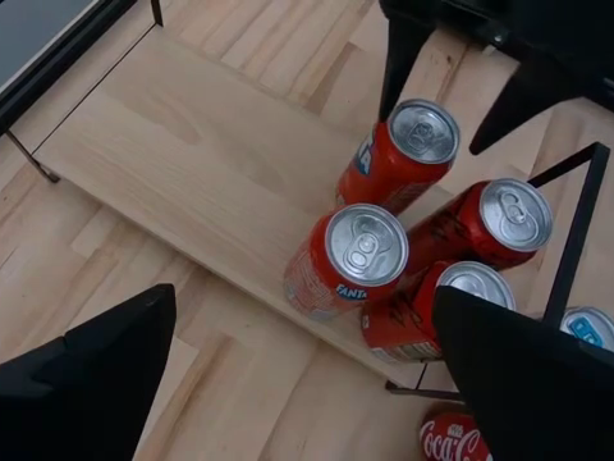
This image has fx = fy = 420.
depth of the point at (96, 56)
Reply in plain English.
=> 0.451 m, roughly.
what depth is the point at (408, 416) at
Reply in plain English.
=> 0.398 m, roughly.
Assess if the point at (397, 80) is at a larger distance from the camera than the point at (110, 187). Return a boolean.
=> False
Depth of the point at (221, 305) from the viewer? Reply in plain English.
=> Depth: 0.394 m.
i need the depth for the point at (489, 313)
Reply in plain English.
=> Around 0.089 m.
Tell me the distance from the viewpoint to the point at (30, 37). Reply in plain English.
=> Somewhere near 0.421 m.
